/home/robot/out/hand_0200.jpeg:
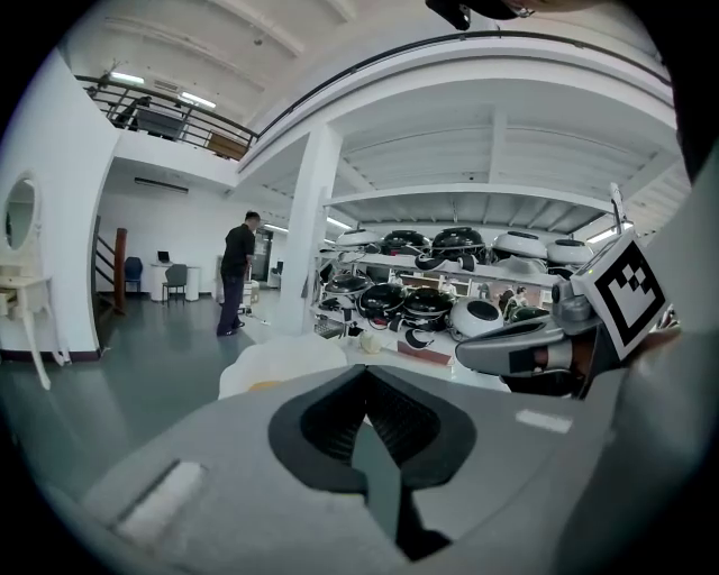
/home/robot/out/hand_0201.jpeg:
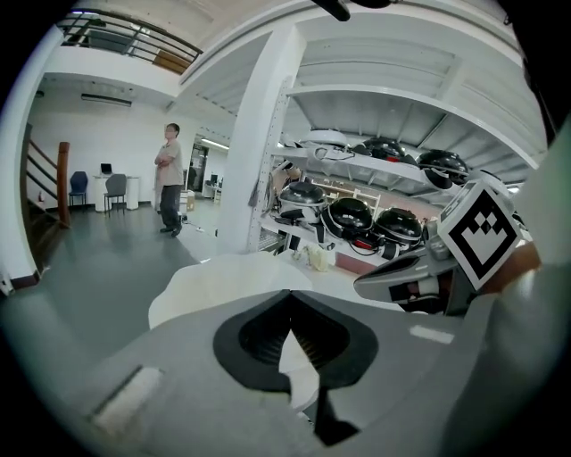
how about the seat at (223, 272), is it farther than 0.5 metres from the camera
Yes.
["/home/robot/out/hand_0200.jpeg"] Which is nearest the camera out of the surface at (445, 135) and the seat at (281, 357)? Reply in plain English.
The seat at (281, 357) is closer.
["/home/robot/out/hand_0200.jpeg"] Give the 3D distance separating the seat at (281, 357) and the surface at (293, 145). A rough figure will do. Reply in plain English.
My estimate is 2.1 metres.
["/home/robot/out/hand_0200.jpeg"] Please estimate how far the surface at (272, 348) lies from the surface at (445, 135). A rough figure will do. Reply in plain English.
Roughly 2.5 metres.
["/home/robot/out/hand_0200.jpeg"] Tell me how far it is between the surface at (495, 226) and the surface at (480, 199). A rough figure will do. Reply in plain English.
About 0.4 metres apart.
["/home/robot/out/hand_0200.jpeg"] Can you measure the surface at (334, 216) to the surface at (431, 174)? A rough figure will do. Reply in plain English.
~2.3 metres
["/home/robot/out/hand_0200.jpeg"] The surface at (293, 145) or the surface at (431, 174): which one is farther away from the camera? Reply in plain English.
The surface at (431, 174) sits farther back.
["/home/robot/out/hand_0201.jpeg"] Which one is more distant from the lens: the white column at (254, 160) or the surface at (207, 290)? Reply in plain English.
The white column at (254, 160) sits farther back.
